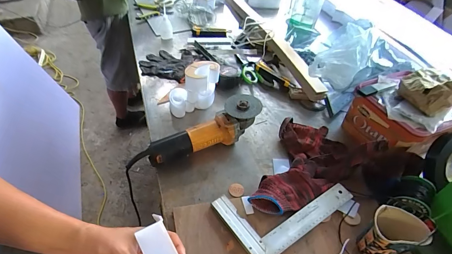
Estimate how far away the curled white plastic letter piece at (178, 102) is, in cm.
74.8
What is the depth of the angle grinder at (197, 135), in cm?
65.1
